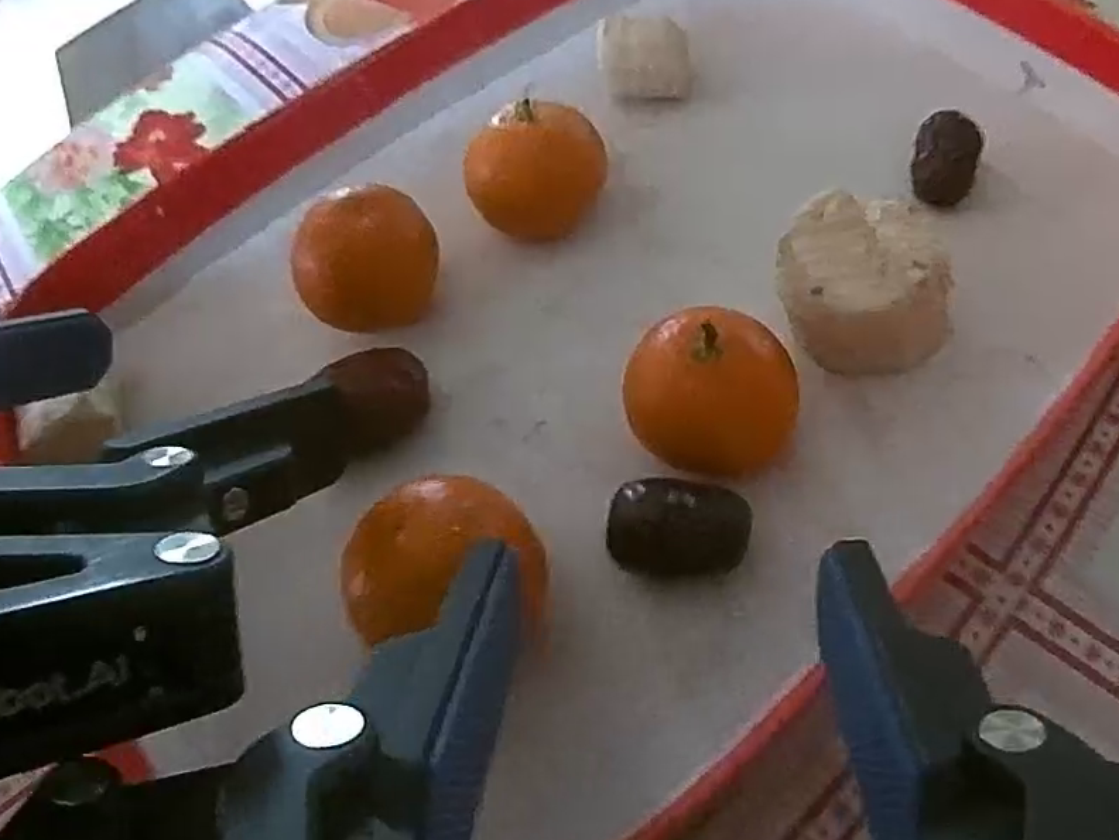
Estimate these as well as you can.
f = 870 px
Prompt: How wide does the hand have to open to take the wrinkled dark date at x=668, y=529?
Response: 0.7 inches.

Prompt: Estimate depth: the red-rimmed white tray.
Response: 10.5 inches.

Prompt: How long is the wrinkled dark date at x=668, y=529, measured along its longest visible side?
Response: 1.0 inches.

